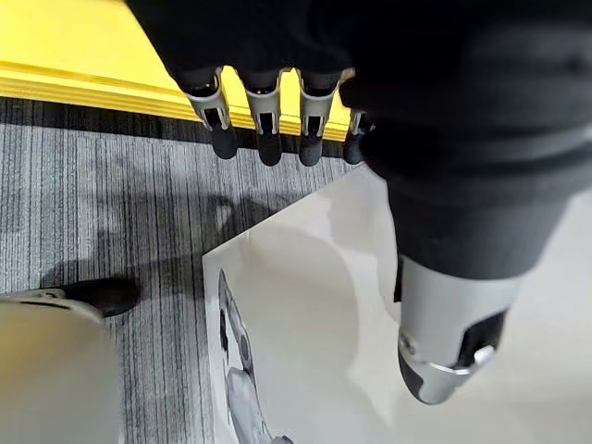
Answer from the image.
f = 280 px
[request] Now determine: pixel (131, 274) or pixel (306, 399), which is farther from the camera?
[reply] Pixel (131, 274) is further.
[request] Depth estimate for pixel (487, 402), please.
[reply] About 0.088 m from the camera.
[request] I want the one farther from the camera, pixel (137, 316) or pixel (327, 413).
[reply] My answer is pixel (137, 316).
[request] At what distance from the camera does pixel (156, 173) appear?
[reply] That's 0.561 m.
